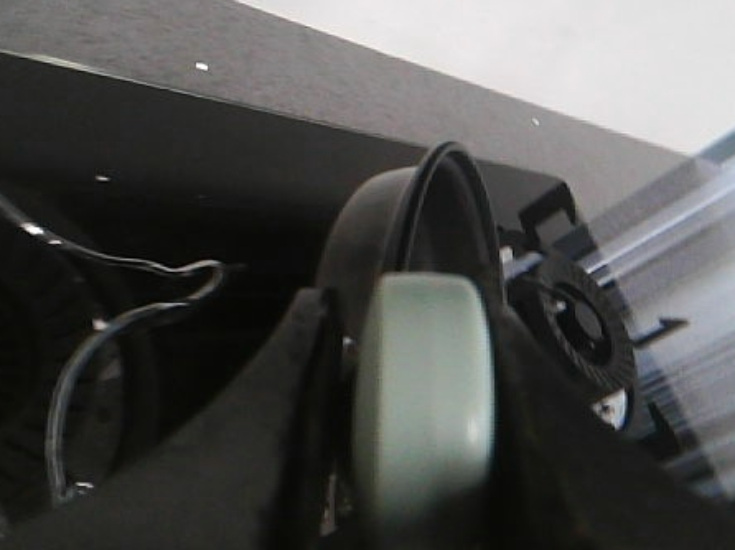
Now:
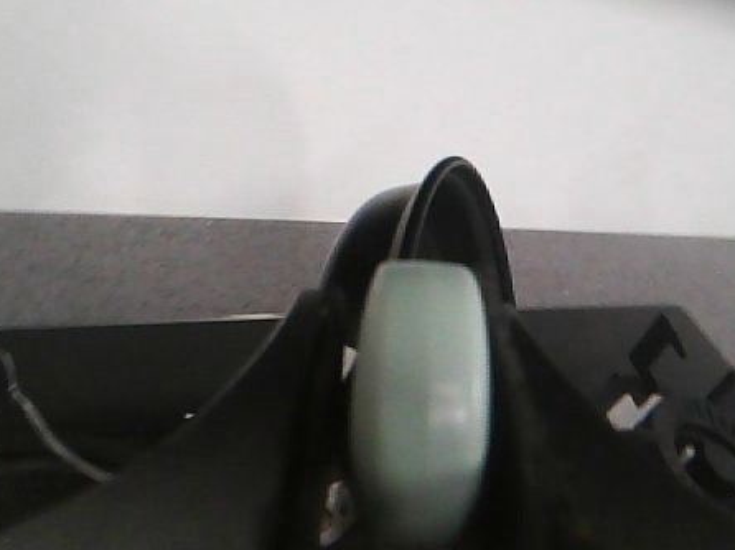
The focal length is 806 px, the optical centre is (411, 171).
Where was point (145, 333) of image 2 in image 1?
[61, 76]
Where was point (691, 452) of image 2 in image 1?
[562, 306]
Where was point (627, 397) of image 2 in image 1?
[507, 249]
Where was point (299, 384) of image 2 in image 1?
on the gripper
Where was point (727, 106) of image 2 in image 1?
[664, 2]
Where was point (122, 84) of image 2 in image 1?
out of view
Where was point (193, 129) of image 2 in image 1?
out of view
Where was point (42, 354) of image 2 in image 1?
out of view
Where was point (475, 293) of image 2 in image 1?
on the gripper
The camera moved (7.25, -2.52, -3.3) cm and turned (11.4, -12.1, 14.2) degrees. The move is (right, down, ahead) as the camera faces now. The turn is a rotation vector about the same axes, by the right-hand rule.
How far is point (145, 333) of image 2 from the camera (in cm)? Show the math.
Match in image 1: (61, 76)
Lens distortion: small
Without the rotation = (61, 76) rotated by (-11.4, 12.1, -14.2) degrees = (254, 300)
Disparity in x = 254 - 145 = 109 px
Pixels from centre = 254 - 411 = -157 px
Depth = (focal length * move right - pixels from centre * move ahead) / disparity = (806 * 7.25 - (-157) * (-3.3)) / 109 = (5843.5 - 518.1) / 109 = 5325.4 / 109 = 48.9 cm
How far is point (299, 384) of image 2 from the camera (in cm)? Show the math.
Match in image 1: it moves with the camera, so can't triangulate
Estimated depth ~ 9.0 cm
